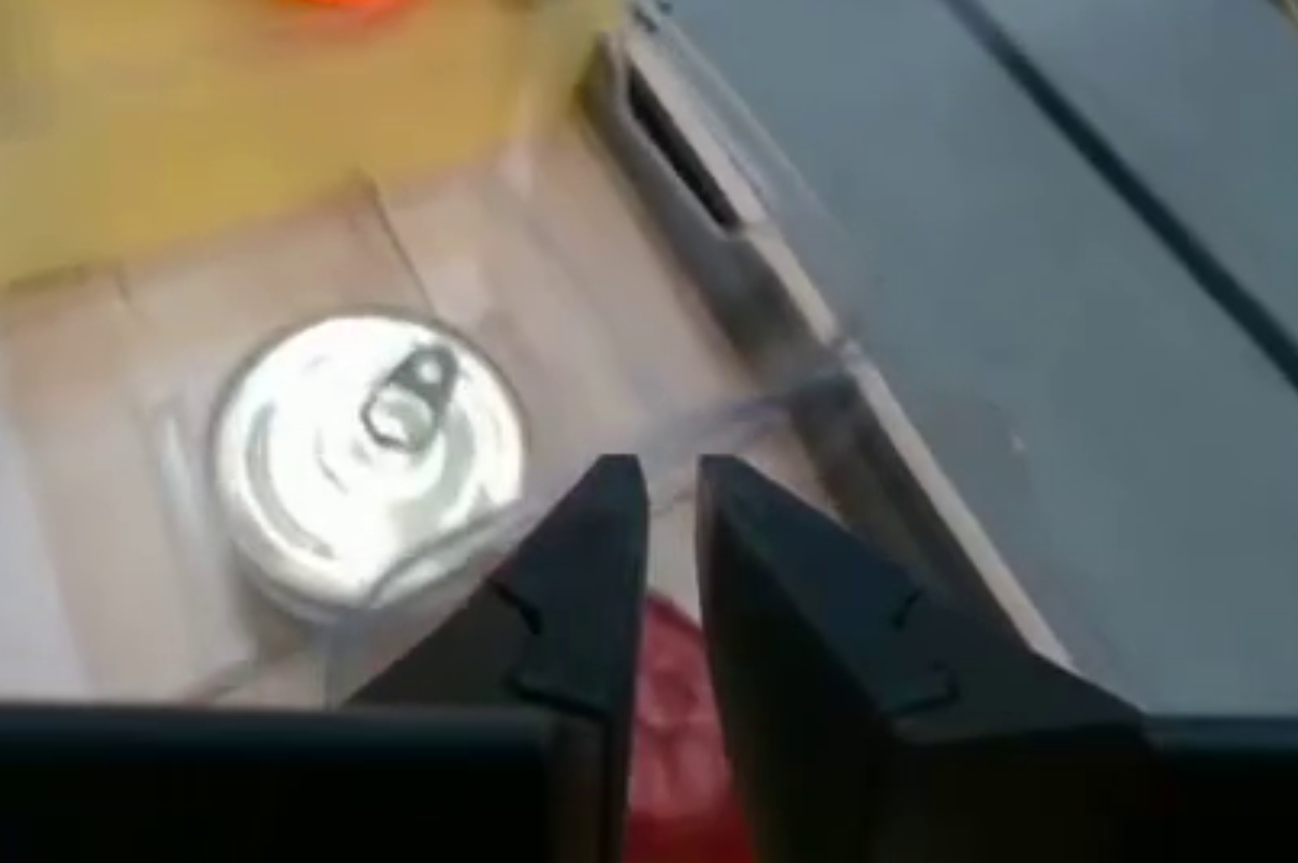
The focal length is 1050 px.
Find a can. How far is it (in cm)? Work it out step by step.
Pixel: (365, 423)
Endpoints: (221, 504), (517, 406)
Size in the image = sqrt((517 - 221)^2 + (504 - 406)^2) = 312 px
Physical size: about 8.1 cm
Distance from the camera = focal length * physical size / size in the image = 1050 * 8.1 / 312 = 27.3 cm
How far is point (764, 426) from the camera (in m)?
0.357
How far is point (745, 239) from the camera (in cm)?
37.7
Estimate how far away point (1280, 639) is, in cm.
134.7
